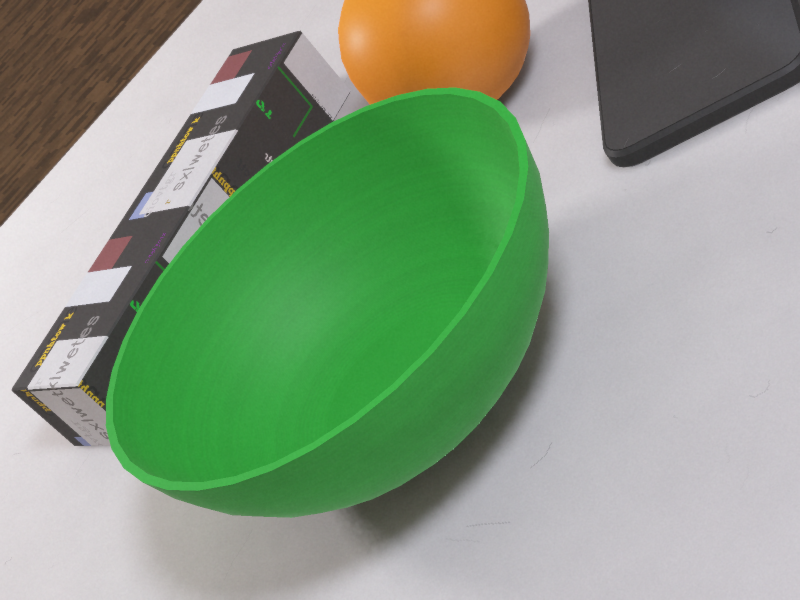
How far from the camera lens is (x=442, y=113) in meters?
0.55

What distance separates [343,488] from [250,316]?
130 millimetres

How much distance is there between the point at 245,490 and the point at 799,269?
0.17 meters

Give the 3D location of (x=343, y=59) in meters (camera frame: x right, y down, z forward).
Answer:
(-0.022, -0.093, 0.631)

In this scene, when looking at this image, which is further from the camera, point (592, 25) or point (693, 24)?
point (592, 25)

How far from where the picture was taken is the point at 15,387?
63.7cm

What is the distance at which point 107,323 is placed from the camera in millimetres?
627

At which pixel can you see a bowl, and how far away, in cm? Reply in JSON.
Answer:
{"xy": [339, 313], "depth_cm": 58.4}

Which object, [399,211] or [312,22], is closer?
[399,211]

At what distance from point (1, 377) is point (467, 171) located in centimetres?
29.0

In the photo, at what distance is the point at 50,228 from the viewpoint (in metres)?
0.83

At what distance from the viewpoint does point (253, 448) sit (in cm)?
55.2

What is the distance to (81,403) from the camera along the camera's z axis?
0.62 m

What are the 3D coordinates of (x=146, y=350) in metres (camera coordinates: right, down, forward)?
(-0.087, 0.017, 0.562)

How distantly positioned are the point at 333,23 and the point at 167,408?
0.962ft

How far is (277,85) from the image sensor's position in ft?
2.27

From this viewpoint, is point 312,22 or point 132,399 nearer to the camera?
point 132,399

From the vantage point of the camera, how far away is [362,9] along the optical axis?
61.2 centimetres
